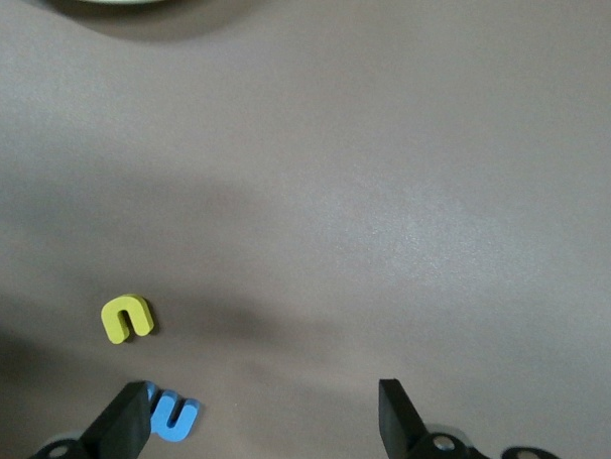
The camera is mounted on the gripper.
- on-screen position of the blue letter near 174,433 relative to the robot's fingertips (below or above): below
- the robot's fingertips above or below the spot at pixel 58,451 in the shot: above
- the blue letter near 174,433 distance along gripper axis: 0.049m
